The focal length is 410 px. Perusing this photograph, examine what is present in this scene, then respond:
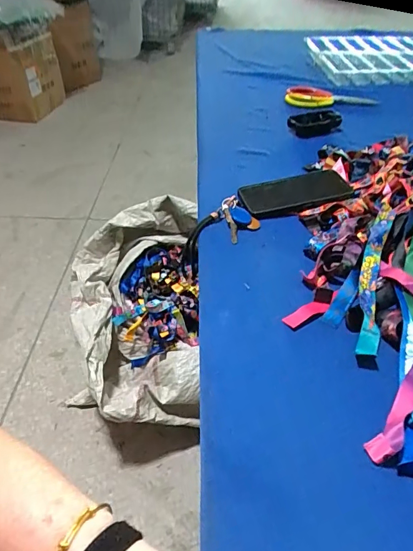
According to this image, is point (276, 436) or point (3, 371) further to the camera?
point (3, 371)

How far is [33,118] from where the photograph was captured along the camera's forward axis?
235.6 cm

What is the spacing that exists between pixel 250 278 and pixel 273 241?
0.281 ft

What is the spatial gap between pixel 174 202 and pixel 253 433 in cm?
81.3

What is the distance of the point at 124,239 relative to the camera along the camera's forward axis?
116.4 centimetres

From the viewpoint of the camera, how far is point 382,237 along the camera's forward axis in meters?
0.514

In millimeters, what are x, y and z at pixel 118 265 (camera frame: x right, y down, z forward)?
(-246, -27, 1154)

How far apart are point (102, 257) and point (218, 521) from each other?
939 millimetres

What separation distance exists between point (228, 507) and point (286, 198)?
0.472m

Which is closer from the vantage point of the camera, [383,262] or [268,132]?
[383,262]

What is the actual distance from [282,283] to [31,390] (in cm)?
99.2

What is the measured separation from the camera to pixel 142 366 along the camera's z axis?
1.052 m

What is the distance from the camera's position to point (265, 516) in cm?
32.2

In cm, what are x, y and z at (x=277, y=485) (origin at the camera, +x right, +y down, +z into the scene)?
(5.8, 17.1, 34.1)

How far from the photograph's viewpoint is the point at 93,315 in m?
1.104

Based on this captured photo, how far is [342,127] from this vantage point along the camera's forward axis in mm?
852

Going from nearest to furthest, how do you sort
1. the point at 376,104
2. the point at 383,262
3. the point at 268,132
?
the point at 383,262 → the point at 268,132 → the point at 376,104

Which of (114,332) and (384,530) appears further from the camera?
(114,332)

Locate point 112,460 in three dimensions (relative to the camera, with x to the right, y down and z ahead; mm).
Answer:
(-245, 479, 1076)

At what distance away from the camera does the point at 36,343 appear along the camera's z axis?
134.1 centimetres

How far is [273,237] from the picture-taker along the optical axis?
57.4 centimetres

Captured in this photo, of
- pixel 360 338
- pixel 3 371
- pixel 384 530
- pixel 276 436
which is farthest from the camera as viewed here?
pixel 3 371

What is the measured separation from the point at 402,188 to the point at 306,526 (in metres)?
0.456
